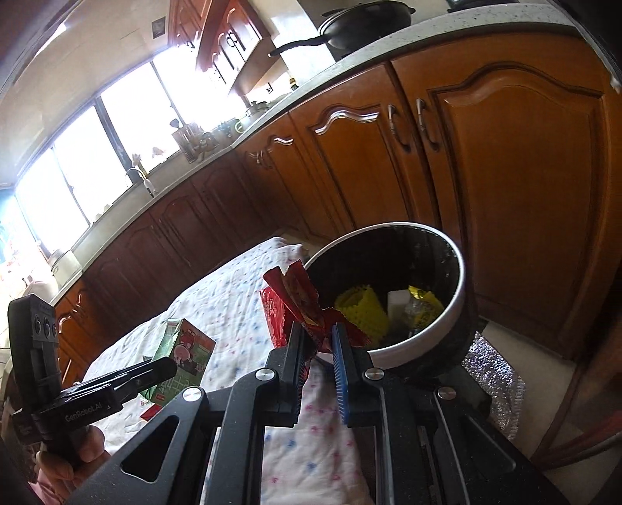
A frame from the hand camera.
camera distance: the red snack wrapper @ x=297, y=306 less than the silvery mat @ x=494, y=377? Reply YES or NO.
YES
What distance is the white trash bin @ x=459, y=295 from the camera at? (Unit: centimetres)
It's roughly 17.8 centimetres from the lens.
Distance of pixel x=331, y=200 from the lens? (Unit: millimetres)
It's about 882 millimetres away.
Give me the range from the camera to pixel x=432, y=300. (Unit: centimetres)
Its depth is about 25.0 centimetres.
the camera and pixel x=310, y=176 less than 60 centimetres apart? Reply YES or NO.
NO
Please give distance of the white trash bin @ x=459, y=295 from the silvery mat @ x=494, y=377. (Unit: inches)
The distance is about 11.7 inches.
